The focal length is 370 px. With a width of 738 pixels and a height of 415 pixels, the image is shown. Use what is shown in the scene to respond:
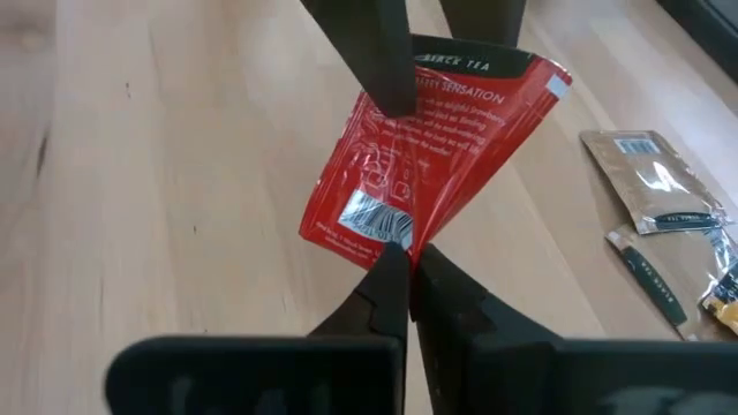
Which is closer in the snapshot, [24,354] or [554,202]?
[24,354]

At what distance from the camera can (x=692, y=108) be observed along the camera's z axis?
10.88 inches

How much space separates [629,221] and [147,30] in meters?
0.303

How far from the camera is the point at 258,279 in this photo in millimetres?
163

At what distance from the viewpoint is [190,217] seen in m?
0.170

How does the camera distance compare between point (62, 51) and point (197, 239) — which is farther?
point (62, 51)

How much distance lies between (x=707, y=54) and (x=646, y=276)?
25.0 centimetres

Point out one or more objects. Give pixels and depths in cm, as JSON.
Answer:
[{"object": "red black-tea sachet", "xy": [432, 150], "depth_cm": 10.0}]

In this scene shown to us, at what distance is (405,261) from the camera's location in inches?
3.69

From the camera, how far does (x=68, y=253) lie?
153 millimetres

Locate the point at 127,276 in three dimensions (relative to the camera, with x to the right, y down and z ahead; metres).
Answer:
(-0.099, 0.029, 0.153)

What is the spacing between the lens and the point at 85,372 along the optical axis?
135 millimetres

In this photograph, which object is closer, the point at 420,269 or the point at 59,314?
the point at 420,269

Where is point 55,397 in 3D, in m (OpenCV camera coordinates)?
(-0.110, 0.067, 0.131)

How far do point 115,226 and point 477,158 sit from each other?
0.155 metres

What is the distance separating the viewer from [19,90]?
184 mm

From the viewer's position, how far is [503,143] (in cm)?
9.2
